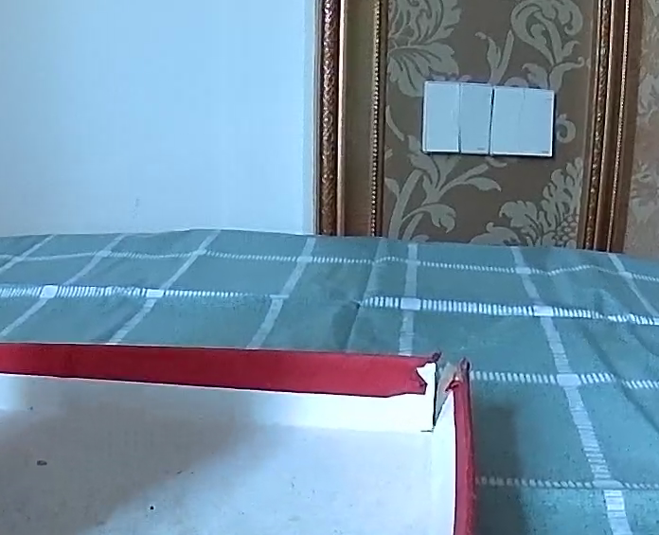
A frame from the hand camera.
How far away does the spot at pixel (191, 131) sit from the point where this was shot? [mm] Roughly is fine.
around 907 mm

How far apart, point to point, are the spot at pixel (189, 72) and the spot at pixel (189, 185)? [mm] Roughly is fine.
around 150 mm

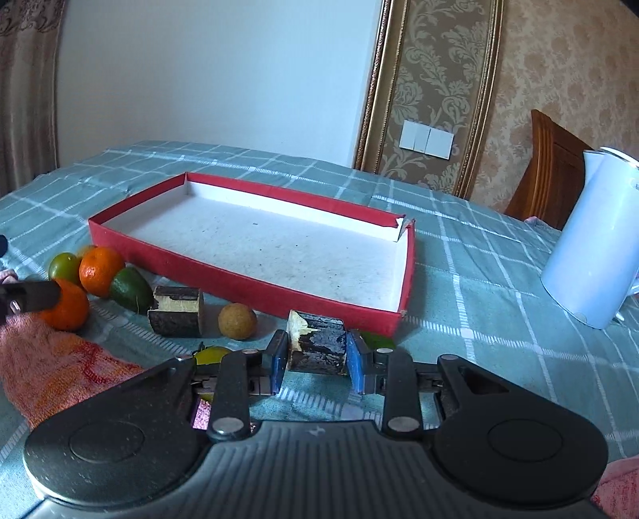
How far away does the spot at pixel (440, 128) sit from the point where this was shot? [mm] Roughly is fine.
around 821 mm

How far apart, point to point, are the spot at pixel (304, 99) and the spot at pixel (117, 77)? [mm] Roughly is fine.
around 716 mm

